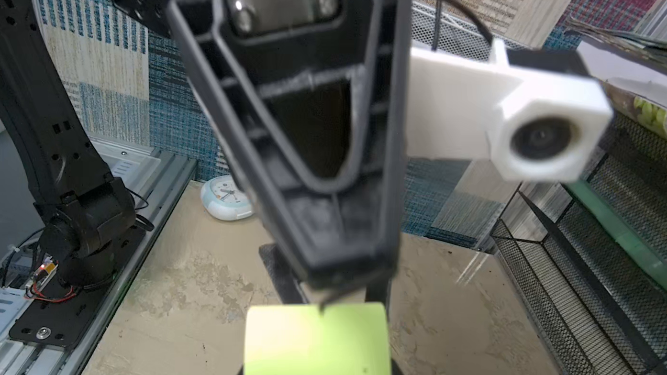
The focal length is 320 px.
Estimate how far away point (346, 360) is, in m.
0.075
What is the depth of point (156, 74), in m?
0.610
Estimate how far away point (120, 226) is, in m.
0.391
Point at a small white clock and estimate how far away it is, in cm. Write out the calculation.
Location: (224, 202)
Opposite edges: (208, 180), (239, 219)
Span in pixels = √((239 - 208)² + (219 - 180)²) = 50 px
Real span ≈ 9.9 cm
Distance = focal length · real span / span in pixels = 320 · 9.9 / 50 = 63.4 cm
